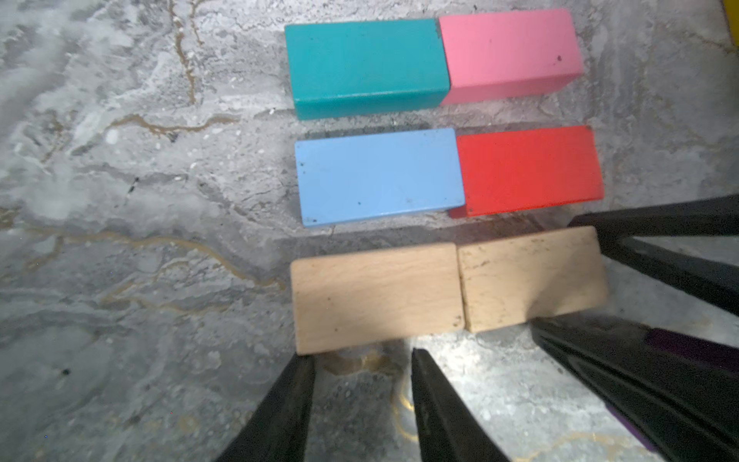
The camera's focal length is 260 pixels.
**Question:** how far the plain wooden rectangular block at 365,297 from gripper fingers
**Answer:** 27mm.

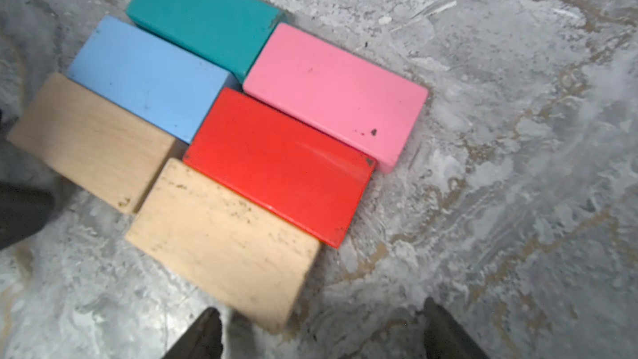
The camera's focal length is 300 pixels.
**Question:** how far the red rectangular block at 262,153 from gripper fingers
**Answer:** 55mm.

